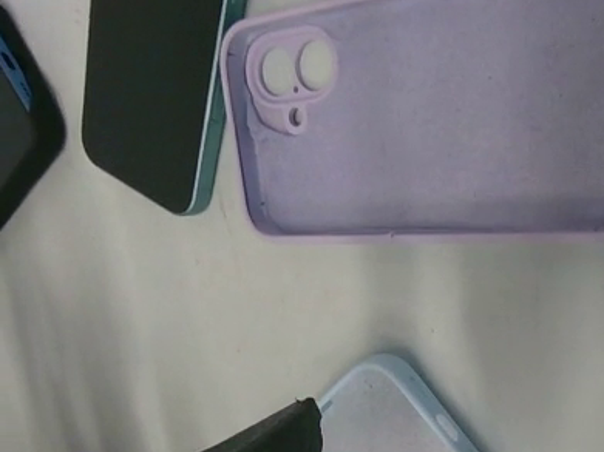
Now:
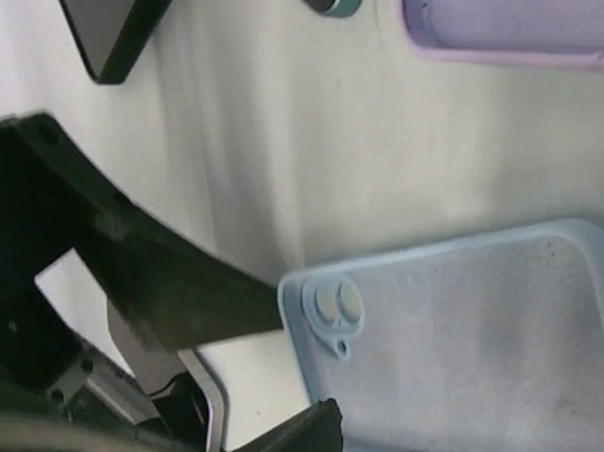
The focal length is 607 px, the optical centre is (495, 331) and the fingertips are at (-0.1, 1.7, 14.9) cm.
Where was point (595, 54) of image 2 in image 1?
[389, 233]
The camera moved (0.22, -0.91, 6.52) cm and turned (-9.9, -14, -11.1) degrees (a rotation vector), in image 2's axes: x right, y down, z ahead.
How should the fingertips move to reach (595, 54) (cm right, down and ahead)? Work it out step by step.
In image 1: (389, 233)
Lens distortion: small
With the camera's turn undone = (389, 233) rotated by (9.9, 14, 11.1) degrees = (569, 118)
Shift in y = 118 - 54 = 64 px
Pixels from centre = 118 - 331 = -213 px
Depth = (focal length × move down - pixels from centre × move ahead) / shift = (607 × (-0.91) - (-213) × 6.52) / 64 = (-552.37 - (-1388.76)) / 64 = 836.39 / 64 = 13.1 cm
Right of the camera = (x - centre x) × depth / focal length = (595 - 495) × 13.1 / 607 = 2.2 cm
Down from the camera = (y - centre y) × depth / focal length = (54 - 331) × 13.1 / 607 = -6.0 cm
From the fingertips = (right, down, depth) - fingertips = (2.2, -6.0, 13.1) - (-0.1, 1.7, 14.9) = (2.3, -7.7, -1.8) cm
Would the fingertips close on that exact spot? no
